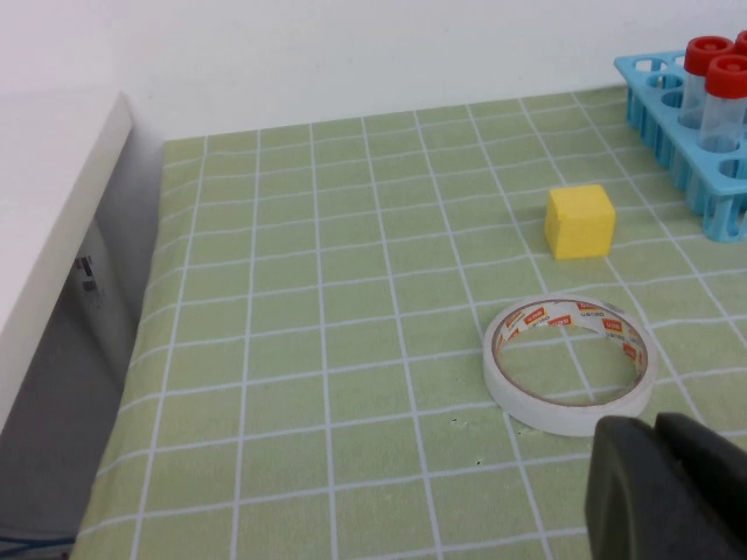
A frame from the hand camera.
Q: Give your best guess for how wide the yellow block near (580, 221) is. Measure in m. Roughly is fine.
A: 0.05 metres
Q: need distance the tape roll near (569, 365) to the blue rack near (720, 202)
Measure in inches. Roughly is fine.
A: 7 inches
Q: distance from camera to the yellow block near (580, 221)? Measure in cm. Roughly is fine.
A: 49 centimetres
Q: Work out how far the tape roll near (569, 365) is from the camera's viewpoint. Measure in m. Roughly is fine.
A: 0.43 metres
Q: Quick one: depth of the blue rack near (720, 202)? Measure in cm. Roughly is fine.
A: 49 centimetres
